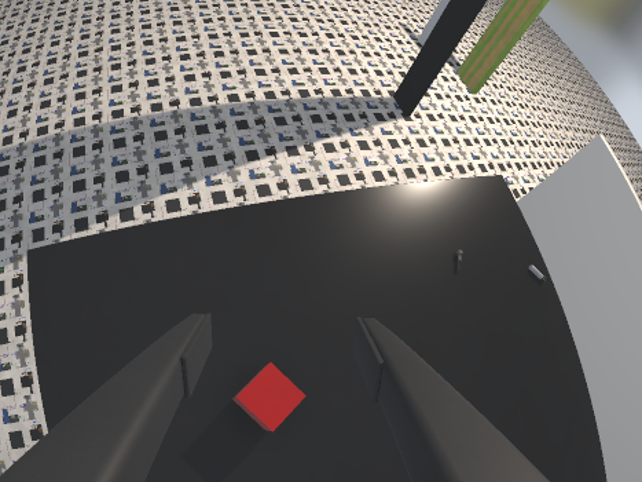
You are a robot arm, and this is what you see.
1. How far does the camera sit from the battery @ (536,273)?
64.7 centimeters
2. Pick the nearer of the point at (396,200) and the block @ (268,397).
the block @ (268,397)
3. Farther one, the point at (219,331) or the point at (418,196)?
the point at (418,196)
